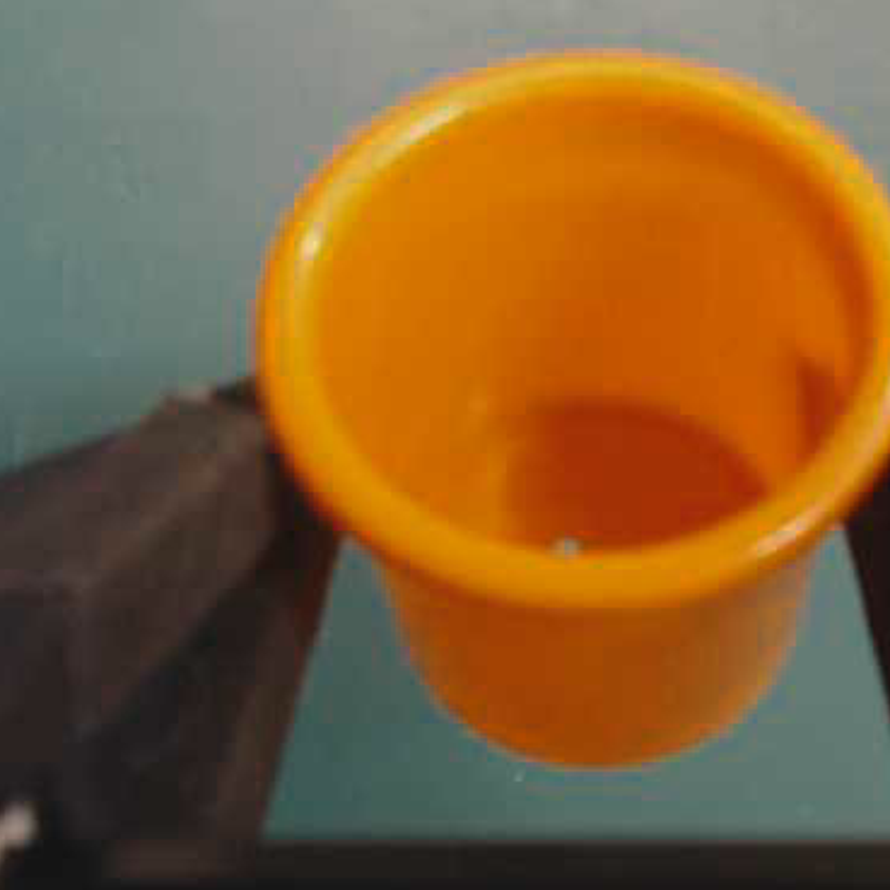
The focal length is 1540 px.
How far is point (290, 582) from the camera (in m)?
0.14
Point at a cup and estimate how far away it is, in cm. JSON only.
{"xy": [594, 302], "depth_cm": 15.7}
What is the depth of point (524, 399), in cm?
16.4
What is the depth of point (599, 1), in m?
0.28
